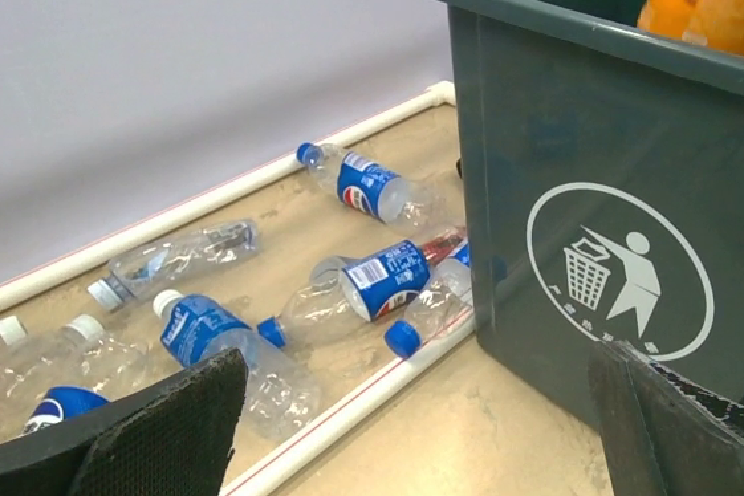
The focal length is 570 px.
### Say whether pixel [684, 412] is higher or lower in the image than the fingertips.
lower

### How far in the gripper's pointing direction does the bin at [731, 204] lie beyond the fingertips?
approx. 12.0 centimetres

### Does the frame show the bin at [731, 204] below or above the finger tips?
above

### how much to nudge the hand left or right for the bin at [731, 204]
13.9 centimetres to the right

